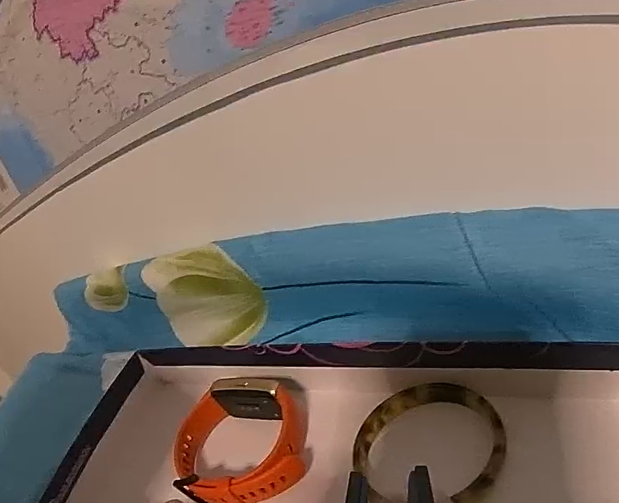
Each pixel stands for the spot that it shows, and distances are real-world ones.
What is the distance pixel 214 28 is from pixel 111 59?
91 millimetres

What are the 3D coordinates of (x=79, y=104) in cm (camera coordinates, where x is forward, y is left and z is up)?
(31.5, 18.0, 12.4)

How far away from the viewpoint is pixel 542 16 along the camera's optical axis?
6.26 inches

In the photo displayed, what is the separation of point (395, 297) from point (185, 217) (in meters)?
0.17

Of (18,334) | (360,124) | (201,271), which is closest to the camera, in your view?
(360,124)

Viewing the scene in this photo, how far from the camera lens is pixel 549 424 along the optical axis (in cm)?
14.8

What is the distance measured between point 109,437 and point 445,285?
213mm

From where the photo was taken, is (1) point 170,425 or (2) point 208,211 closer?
(1) point 170,425

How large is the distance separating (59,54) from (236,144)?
175mm

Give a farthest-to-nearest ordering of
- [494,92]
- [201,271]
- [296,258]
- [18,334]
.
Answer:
[18,334]
[201,271]
[296,258]
[494,92]

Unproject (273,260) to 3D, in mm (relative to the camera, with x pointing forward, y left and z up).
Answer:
(290, 23, -5)

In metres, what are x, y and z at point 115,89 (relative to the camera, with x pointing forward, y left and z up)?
(0.290, 0.137, 0.121)

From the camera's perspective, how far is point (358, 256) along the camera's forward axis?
25.4 centimetres

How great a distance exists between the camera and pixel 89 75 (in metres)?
0.29

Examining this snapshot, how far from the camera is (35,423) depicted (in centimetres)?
32.9

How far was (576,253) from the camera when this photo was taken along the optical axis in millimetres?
186

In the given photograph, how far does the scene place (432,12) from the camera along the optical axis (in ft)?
0.60

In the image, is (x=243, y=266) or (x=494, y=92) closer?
(x=494, y=92)

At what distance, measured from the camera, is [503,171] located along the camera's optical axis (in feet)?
0.68

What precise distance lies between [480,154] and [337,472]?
162 mm

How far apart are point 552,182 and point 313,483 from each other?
0.582 feet

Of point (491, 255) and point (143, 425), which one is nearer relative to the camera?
point (491, 255)

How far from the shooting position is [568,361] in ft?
0.48
